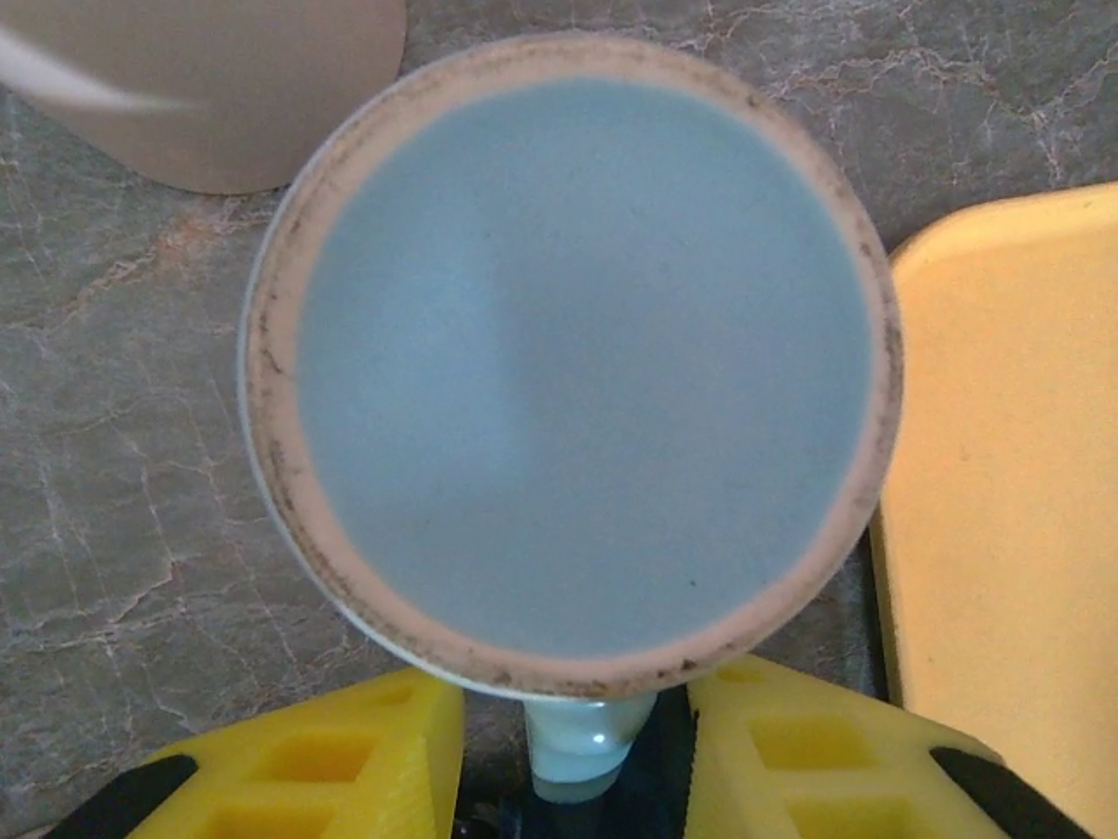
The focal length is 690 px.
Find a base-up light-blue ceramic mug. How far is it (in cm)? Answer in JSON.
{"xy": [577, 350], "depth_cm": 6.1}
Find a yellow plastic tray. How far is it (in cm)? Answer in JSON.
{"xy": [1014, 525], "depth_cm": 17.2}
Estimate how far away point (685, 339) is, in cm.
6.1
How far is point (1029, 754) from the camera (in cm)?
17.5
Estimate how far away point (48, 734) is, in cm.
15.5
